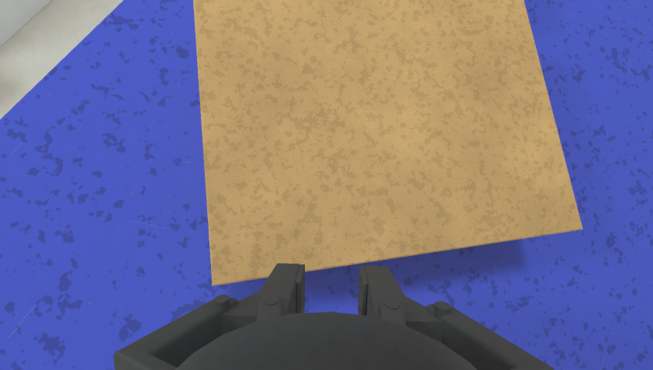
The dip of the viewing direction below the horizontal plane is 77°.
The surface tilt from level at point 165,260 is 0°.
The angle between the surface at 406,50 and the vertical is 90°.
